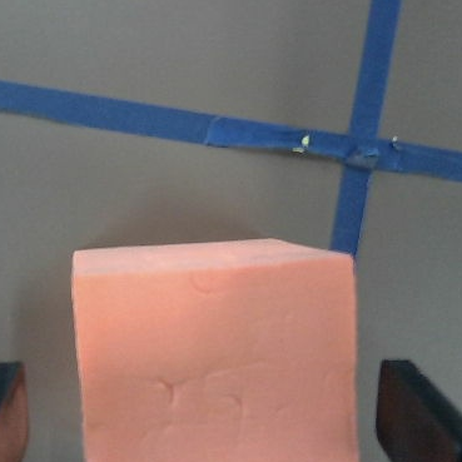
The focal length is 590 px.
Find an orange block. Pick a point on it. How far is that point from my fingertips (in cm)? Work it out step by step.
Where the fingertips would meet: pixel (200, 378), depth ≈ 15.9 cm
Orange block: pixel (218, 344), depth ≈ 12.2 cm
Forward = object depth − fingertip depth = 12.2 − 15.9 = -3.7 cm
Right of the fingertips ≈ 0.1 cm
Down from the fingertips ≈ -1.6 cm
Total distance = √(forward² + right² + down²) = √((-3.7)² + 0.1² + (-1.6)²) = 4.0 cm
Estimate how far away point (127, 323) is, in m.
0.12
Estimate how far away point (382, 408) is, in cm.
14.1
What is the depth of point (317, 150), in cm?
18.7
